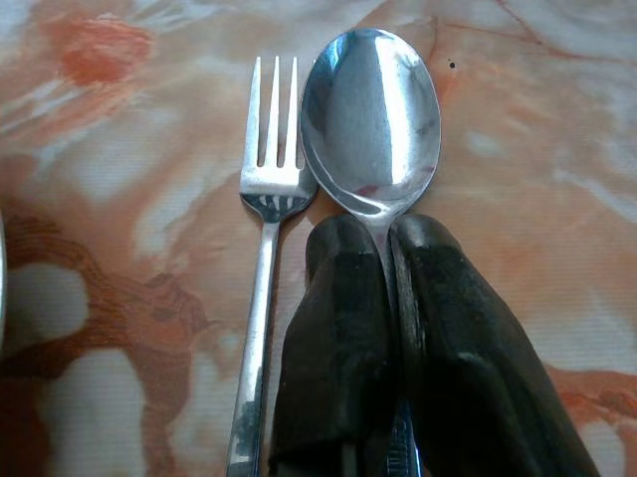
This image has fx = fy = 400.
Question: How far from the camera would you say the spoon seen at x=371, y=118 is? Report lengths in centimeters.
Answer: 12.2 cm

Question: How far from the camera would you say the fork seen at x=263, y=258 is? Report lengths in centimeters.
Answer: 10.2 cm

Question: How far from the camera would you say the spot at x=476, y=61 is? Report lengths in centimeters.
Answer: 15.8 cm

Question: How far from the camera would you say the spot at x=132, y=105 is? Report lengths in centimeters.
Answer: 14.3 cm

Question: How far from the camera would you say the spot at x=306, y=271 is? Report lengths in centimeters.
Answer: 9.7 cm

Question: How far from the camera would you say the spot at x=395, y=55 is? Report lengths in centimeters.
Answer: 13.1 cm

